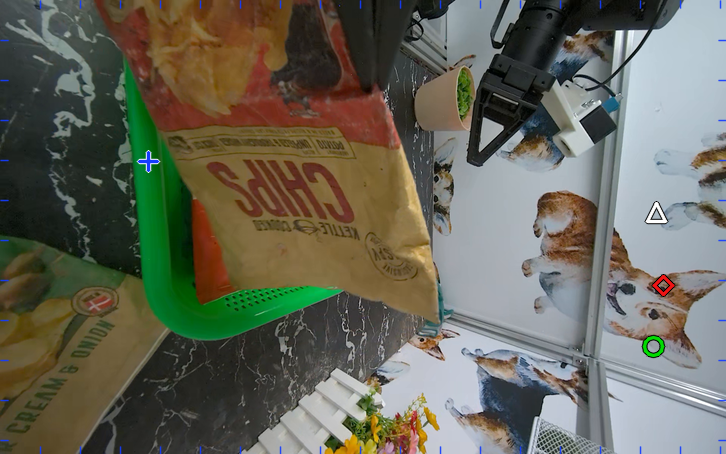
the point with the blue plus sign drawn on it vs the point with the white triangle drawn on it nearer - The point with the blue plus sign drawn on it.
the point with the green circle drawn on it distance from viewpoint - 581 millimetres.
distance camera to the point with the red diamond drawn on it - 560 millimetres.
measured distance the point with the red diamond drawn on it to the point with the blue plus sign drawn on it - 909 millimetres.
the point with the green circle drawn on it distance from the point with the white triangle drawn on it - 290 millimetres.
